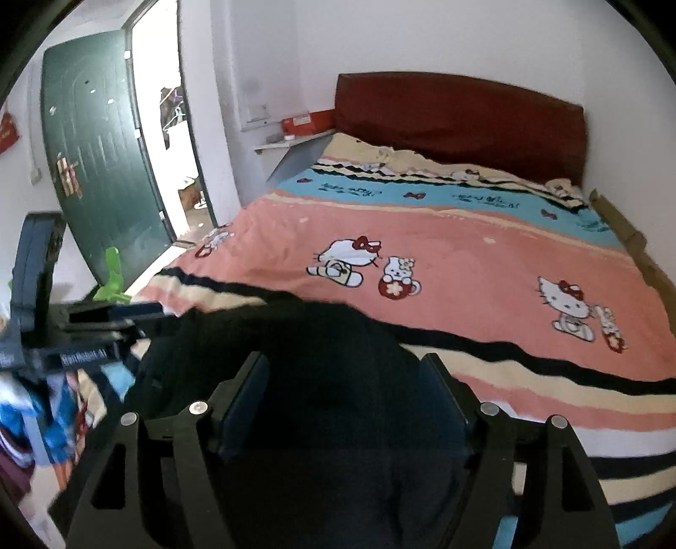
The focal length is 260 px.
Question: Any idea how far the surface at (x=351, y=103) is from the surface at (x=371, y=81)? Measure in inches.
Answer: ~7.2in

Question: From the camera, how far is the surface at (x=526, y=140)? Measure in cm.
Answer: ~93.1cm

